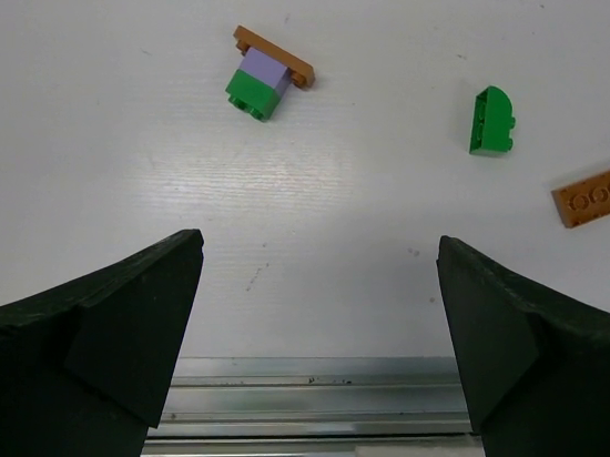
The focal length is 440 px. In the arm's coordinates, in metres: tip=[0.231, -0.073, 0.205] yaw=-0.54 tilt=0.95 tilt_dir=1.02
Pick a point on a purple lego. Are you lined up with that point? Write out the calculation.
Purple lego: at (260, 65)
Spot straight below the gripper: (325, 231)
Error right in the picture ≈ -0.049 m
Error up in the picture ≈ 0.120 m
Picture right, in the arm's axes = (cos(yaw), sin(yaw)) = (cos(-0.54), sin(-0.54)) = (0.858, -0.514)
Picture up, in the arm's axes = (-sin(yaw), cos(yaw)) = (0.514, 0.858)
Move = error right · picture right + error up · picture up = -0.049 · (0.858, -0.514) + 0.120 · (0.514, 0.858) = (0.020, 0.128) m
New position = tip + move = (0.231, -0.073) + (0.020, 0.128) = (0.251, 0.055) m
Distance to move = √(0.020² + 0.128²) = 0.130 m
Lined up (within 0.02 m)? 0.130 ≥ 0.02, so no
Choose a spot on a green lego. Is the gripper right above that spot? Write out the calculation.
Green lego: at (494, 121)
Spot straight below the gripper: (325, 231)
Error right in the picture ≈ 0.122 m
Error up in the picture ≈ 0.081 m
Picture right, in the arm's axes = (cos(yaw), sin(yaw)) = (cos(-0.54), sin(-0.54)) = (0.858, -0.514)
Picture up, in the arm's axes = (-sin(yaw), cos(yaw)) = (0.514, 0.858)
Move = error right · picture right + error up · picture up = 0.122 · (0.858, -0.514) + 0.081 · (0.514, 0.858) = (0.146, 0.007) m
New position = tip + move = (0.231, -0.073) + (0.146, 0.007) = (0.377, -0.066) m
Distance to move = √(0.146² + 0.007²) = 0.146 m
Lined up (within 0.02 m)? 0.146 ≥ 0.02, so no
